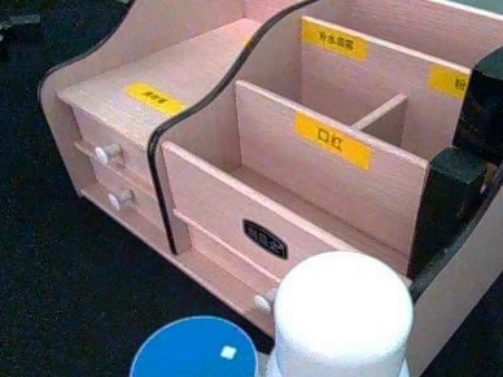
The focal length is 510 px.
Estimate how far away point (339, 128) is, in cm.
26.0
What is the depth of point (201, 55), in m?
0.370
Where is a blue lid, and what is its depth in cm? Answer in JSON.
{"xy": [191, 369], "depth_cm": 21.6}
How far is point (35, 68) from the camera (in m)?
0.536
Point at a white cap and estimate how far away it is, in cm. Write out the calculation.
Location: (344, 308)
Edge pixels: (276, 329), (410, 329)
Apparent span = 410 - 276 = 134 px
True span ≈ 3.1 cm
Distance from the camera = focal length · true span / apparent span = 510 · 3.1 / 134 = 11.8 cm
